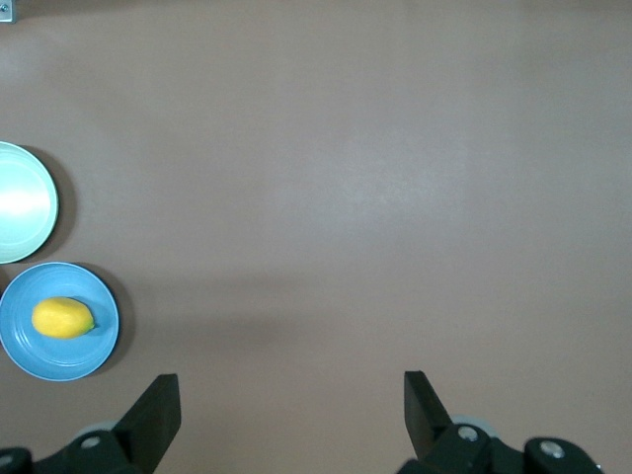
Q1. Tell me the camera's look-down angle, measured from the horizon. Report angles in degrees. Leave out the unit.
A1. 88

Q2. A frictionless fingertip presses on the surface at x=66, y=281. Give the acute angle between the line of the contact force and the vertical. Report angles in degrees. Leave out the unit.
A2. 6

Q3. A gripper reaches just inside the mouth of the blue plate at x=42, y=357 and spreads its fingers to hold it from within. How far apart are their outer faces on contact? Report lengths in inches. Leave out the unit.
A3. 7.3

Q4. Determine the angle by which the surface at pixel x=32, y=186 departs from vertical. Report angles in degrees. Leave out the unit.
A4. 88

